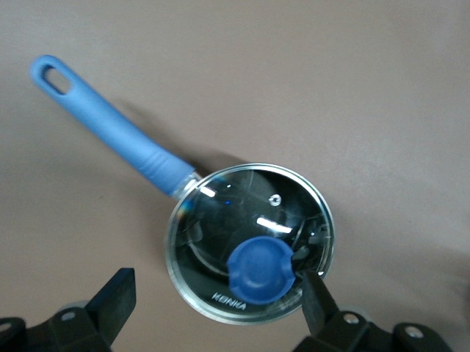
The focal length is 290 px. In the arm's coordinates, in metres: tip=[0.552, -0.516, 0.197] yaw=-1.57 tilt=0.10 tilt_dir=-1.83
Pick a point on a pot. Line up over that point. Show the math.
Pot: pixel (250, 242)
Spot straight below the gripper: (214, 228)
Gap right in the image ≈ 0.029 m
Gap up in the image ≈ -0.001 m
Image right, in the arm's axes = (cos(yaw), sin(yaw)) = (cos(-1.57), sin(-1.57)) = (0.001, -1.000)
Image up, in the arm's axes = (-sin(yaw), cos(yaw)) = (1.000, 0.001)
Move = gap right · image right + gap up · image up = 0.029 · (0.001, -1.000) + (-0.001) · (1.000, 0.001) = (-0.001, -0.029) m
Goal = tip + move = (0.552, -0.516) + (-0.001, -0.029) = (0.551, -0.545) m
Distance to move = √((-0.001)² + (-0.029)²) = 0.029 m
Already lined up (within 0.02 m)? 0.029 ≥ 0.02, so no
